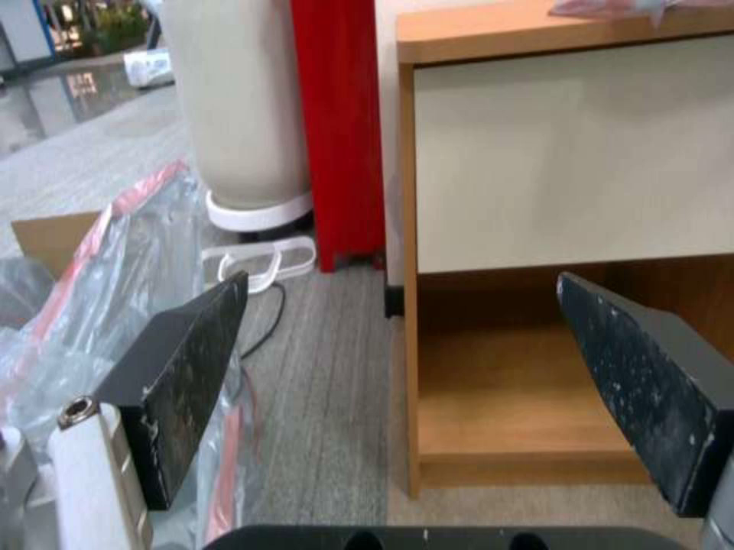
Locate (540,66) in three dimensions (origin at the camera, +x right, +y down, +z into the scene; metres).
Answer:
(0.135, -0.123, 0.289)

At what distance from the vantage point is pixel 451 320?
0.663 meters

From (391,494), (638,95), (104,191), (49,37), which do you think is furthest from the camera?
(49,37)

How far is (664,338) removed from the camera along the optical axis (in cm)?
8.2

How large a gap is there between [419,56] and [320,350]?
1.786 ft

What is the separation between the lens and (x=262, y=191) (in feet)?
3.300

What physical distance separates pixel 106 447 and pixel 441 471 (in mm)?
501

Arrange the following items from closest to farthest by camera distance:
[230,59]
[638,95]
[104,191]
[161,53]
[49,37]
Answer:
[638,95] < [230,59] < [104,191] < [161,53] < [49,37]

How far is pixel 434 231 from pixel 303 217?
82.1 centimetres

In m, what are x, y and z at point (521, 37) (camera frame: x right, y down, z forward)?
(0.114, -0.132, 0.274)

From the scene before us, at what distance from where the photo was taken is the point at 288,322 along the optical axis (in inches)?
32.53

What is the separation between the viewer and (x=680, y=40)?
277 mm

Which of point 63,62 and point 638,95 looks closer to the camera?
point 638,95

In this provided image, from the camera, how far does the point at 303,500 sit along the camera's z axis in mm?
537

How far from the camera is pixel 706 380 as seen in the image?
0.072 m

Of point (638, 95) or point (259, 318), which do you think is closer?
point (638, 95)

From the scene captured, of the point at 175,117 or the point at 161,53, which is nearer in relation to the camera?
the point at 175,117

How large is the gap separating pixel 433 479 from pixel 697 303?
39.4 cm

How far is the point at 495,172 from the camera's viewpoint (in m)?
0.327

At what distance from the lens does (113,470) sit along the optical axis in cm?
6.3

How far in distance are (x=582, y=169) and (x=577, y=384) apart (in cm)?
31.2

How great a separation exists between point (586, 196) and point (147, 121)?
9.372 feet

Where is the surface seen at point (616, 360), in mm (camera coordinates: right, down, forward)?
(63, 16, 93)
